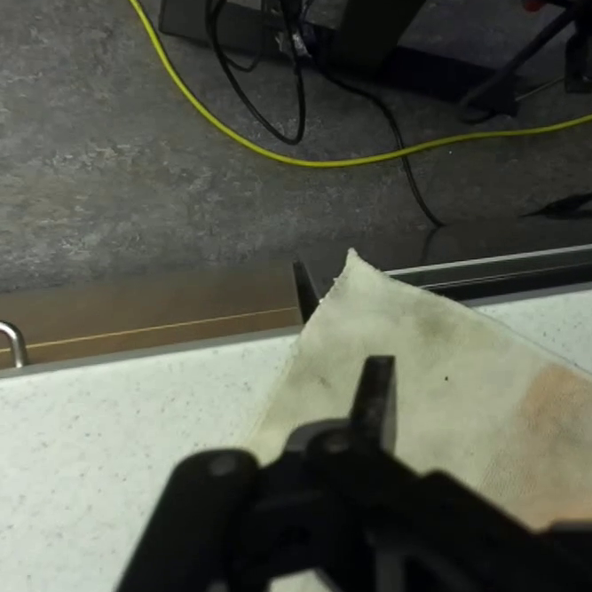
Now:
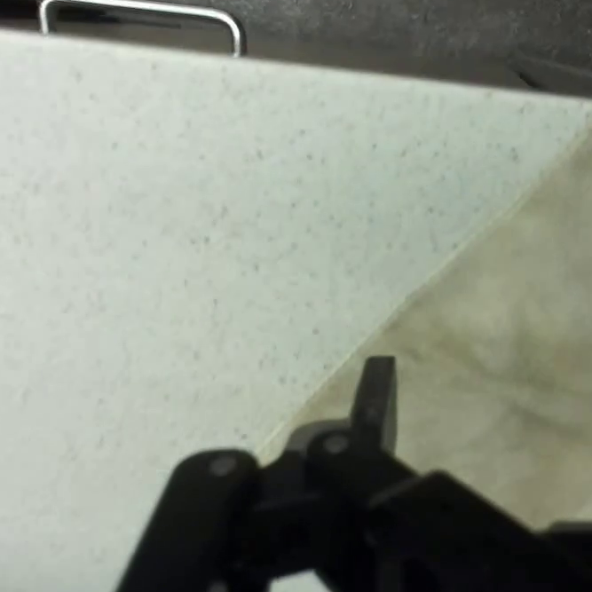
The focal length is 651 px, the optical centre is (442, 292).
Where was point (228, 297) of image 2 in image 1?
[41, 566]
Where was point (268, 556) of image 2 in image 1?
on the gripper
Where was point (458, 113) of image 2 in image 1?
[196, 370]
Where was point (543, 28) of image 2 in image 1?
[318, 217]
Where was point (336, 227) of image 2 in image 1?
[123, 479]
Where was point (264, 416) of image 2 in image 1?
out of view
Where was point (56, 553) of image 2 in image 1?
out of view
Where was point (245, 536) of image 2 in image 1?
on the gripper
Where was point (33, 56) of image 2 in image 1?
out of view
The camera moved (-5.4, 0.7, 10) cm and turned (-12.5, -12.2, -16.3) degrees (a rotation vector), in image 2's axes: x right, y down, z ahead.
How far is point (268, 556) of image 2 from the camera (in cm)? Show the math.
Match in image 1: it moves with the camera, so can't triangulate
Depth: about 11.3 cm
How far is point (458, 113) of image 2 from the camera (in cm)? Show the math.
Match in image 1: (196, 370)
Lens distortion: small
With the camera's turn undone = (196, 370) rotated by (12.5, 12.2, 16.3) degrees = (351, 179)
Parallax in x = 351 - 458 = -107 px
Pixels from centre = 351 - 442 = -91 px
Depth = (focal length * move right - pixels from centre * move ahead) / parallax = (651 * (-5.4) - (-91) * 10) / (-107) = (-3515.4 - (-910)) / (-107) = -2605.4 / (-107) = 24.3 cm
